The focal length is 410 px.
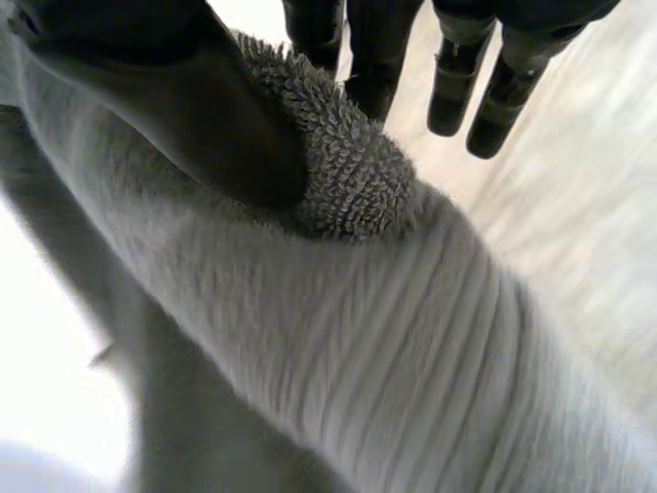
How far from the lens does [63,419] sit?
24.97 inches

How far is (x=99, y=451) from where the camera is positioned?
0.62m

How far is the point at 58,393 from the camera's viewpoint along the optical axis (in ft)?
2.24

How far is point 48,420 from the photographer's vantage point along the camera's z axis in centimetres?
61.8
